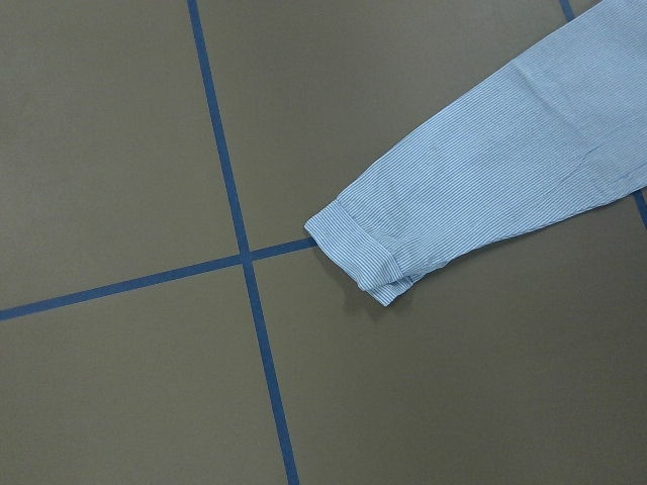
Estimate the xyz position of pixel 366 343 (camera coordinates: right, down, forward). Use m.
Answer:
(0.041, 0.094, 0.450)

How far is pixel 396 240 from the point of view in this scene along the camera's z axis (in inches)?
18.13

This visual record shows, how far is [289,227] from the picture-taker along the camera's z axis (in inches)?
18.57

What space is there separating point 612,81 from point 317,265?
0.370 metres

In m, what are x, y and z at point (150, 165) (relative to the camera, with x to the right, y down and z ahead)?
(-0.179, -0.083, 0.485)

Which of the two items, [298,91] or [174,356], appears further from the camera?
[298,91]

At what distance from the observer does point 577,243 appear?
46.7 centimetres

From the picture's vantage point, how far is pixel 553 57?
50.3 centimetres

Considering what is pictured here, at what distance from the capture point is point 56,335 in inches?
17.80

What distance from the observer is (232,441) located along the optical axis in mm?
434

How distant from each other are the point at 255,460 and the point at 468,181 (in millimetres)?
339

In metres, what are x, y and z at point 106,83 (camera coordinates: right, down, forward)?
(-0.233, -0.173, 0.502)

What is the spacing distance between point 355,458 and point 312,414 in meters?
0.054

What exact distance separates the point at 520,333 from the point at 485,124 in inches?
8.47

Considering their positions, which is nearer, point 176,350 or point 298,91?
point 176,350

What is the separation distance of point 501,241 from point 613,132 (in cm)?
16.9

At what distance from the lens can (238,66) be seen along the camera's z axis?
505mm

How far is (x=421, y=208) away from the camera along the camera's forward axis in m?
0.474

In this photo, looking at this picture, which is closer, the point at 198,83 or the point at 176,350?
the point at 176,350

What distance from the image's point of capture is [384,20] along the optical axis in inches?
20.21

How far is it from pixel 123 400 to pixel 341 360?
0.207m
